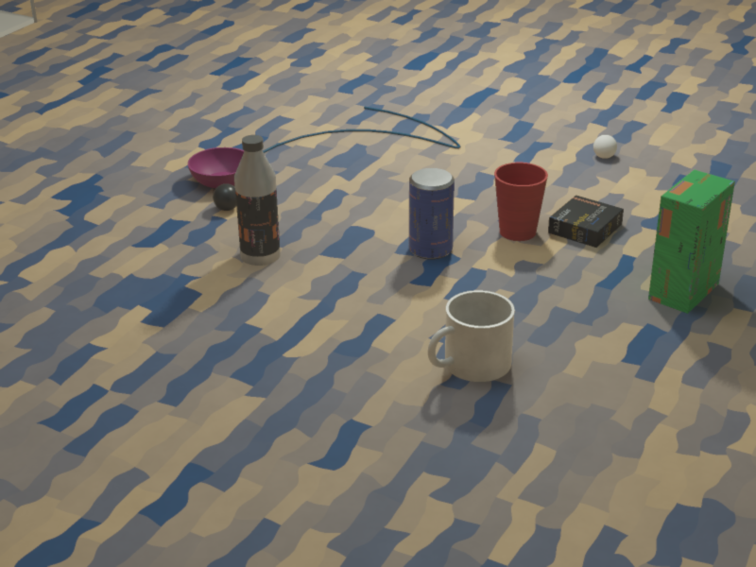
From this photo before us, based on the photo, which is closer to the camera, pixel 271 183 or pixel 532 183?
pixel 271 183

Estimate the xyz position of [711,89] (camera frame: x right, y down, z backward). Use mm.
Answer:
(637, -371, -2369)

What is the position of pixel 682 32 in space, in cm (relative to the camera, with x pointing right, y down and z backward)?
(64.6, -53.2, -262.9)

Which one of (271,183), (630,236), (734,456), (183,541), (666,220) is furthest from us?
(630,236)

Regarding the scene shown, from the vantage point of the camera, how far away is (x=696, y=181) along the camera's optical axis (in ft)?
5.525

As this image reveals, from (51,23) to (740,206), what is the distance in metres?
1.559

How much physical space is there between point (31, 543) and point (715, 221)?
0.968m

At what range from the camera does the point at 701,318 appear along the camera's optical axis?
5.562ft

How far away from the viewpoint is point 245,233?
180.6 centimetres

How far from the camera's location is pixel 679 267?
1.682 m

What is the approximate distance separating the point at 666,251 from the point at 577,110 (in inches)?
26.37

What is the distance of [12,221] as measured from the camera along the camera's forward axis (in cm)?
195.1

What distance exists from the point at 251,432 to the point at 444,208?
484mm

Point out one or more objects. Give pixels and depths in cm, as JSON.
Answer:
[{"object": "ball", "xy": [605, 146], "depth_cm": 209.4}, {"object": "bowl", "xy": [215, 165], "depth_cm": 208.4}]

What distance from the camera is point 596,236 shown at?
185.2cm

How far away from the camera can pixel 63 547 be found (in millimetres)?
1331

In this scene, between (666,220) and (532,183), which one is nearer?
(666,220)

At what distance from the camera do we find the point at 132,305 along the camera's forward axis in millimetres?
1739
